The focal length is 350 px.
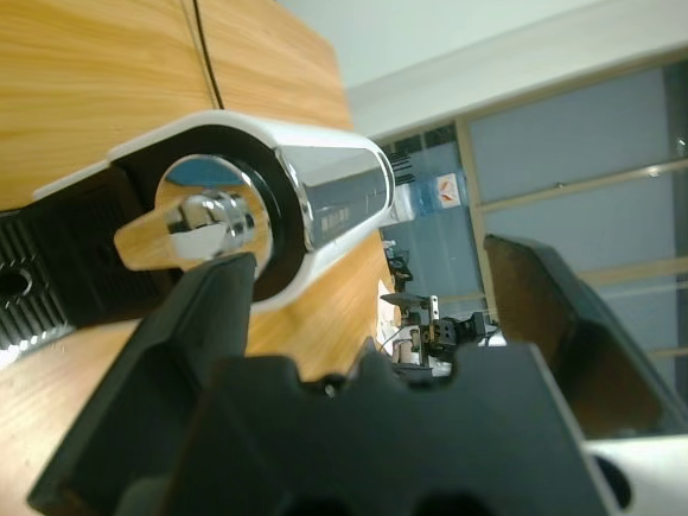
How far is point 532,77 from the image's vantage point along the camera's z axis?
192.1 centimetres

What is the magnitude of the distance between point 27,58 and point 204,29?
25.4 cm

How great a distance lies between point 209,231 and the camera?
0.527 feet

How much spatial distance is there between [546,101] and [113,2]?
7.925 feet

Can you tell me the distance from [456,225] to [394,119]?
83.1cm

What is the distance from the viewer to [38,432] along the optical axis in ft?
0.75

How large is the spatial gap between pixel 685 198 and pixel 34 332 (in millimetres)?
2929

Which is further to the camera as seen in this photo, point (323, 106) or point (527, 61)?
point (527, 61)

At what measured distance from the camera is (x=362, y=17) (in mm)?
2154

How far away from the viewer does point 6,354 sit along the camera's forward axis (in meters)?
0.20

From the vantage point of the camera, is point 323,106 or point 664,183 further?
point 664,183

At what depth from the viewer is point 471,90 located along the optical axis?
203.0 cm

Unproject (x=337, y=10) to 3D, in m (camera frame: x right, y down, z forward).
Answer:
(-0.036, -1.472, 2.191)

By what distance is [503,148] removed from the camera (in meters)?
2.28

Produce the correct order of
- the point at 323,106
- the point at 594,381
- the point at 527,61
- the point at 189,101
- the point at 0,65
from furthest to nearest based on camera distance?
the point at 527,61 > the point at 323,106 > the point at 189,101 > the point at 0,65 > the point at 594,381

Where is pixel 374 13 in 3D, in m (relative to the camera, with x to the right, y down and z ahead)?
(0.179, -1.417, 2.129)

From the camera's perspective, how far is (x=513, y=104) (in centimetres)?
220.6

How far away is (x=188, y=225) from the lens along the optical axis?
0.16 m

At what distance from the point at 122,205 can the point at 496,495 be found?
22.1cm

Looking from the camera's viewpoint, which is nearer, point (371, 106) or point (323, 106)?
point (323, 106)

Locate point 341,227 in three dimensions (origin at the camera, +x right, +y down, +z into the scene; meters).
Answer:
(-0.002, -0.018, 0.205)

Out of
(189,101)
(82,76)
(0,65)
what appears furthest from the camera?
(189,101)

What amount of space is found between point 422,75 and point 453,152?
1.686ft
